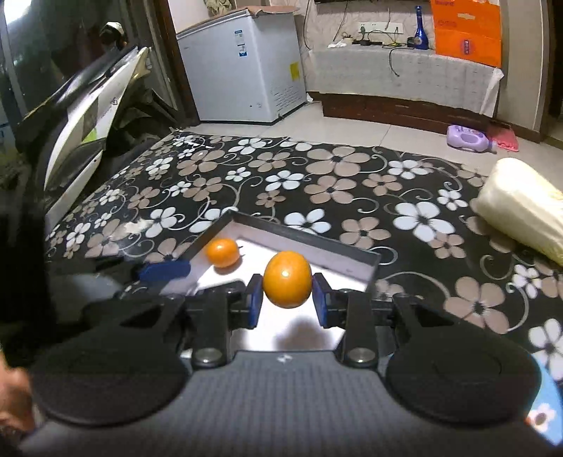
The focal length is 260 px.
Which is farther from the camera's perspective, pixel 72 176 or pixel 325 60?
pixel 325 60

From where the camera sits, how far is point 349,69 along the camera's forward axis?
143.8 cm

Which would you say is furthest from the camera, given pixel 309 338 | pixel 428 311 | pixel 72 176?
pixel 72 176

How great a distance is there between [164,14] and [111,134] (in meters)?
1.389

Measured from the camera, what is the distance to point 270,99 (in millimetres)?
1721

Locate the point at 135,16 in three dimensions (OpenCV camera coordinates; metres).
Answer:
(-1.312, -1.746, 1.485)

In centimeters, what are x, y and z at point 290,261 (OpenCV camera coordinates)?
(0.3, 2.4, 14.0)

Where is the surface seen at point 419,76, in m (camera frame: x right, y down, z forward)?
(0.779, -0.814, 1.221)

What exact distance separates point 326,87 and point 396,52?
22.08 inches

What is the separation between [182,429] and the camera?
32 millimetres

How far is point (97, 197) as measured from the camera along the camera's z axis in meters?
0.492

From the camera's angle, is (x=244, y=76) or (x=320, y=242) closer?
(x=320, y=242)

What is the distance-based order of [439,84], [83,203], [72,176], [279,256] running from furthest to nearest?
[439,84]
[72,176]
[83,203]
[279,256]

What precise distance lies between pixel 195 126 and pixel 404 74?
1746 millimetres

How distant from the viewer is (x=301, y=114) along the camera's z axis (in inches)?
74.94

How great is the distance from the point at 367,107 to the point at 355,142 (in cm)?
34.5

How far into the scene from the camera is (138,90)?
39.80 inches

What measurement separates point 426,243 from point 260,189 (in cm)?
24.4

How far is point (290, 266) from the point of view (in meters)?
0.137

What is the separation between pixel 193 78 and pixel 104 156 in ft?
4.200

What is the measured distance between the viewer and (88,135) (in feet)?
2.687

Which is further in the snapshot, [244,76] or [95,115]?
[244,76]

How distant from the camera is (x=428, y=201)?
306 mm
